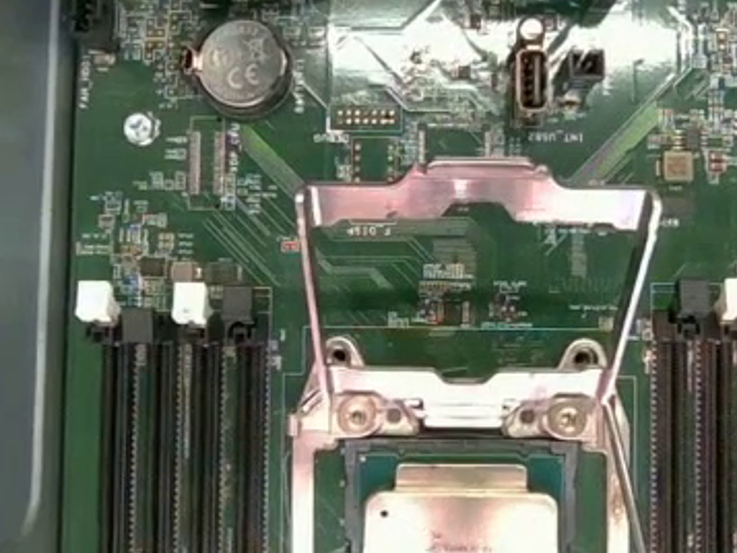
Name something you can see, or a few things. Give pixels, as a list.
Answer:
- cpu cover (477, 180)

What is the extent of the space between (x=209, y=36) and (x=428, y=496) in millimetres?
113

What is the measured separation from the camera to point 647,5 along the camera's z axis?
0.18 meters

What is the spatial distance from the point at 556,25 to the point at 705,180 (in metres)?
0.05

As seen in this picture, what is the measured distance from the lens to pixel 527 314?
0.606 ft

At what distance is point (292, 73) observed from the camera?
0.621 ft

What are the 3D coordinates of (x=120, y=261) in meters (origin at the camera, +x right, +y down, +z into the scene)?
(-0.057, -0.004, 0.192)

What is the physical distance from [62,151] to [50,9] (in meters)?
0.03

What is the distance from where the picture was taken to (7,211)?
0.563ft

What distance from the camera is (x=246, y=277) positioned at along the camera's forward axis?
0.19 metres

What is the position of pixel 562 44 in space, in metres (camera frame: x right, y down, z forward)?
(0.045, -0.054, 0.185)

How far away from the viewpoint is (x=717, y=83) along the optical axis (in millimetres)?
183

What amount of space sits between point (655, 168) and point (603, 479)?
0.235ft

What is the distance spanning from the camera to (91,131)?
0.632ft

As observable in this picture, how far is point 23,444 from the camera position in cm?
17.9
